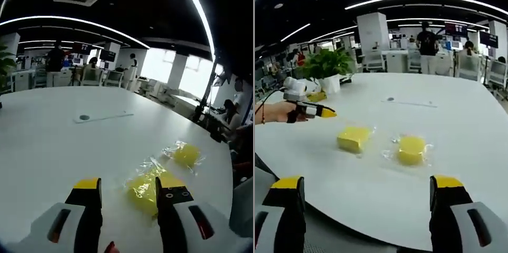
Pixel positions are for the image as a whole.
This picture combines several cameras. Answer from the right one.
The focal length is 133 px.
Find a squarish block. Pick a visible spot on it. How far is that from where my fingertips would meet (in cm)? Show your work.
Where the fingertips would meet: pixel (377, 174), depth ≈ 12.8 cm
Squarish block: pixel (354, 138), depth ≈ 40.2 cm
Ahead = object depth - fingertip depth = 40.2 - 12.8 = 27.4 cm
Right of the fingertips ≈ -5.0 cm
Down from the fingertips ≈ 0.1 cm
Distance = sqrt(ahead^2 + right^2 + down^2) = sqrt(27.4^2 + (-5.0)^2 + 0.1^2) = 27.9 cm
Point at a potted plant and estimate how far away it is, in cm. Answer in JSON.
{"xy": [327, 64], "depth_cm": 75.3}
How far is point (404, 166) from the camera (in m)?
0.33
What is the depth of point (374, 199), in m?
0.27
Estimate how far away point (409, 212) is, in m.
0.23
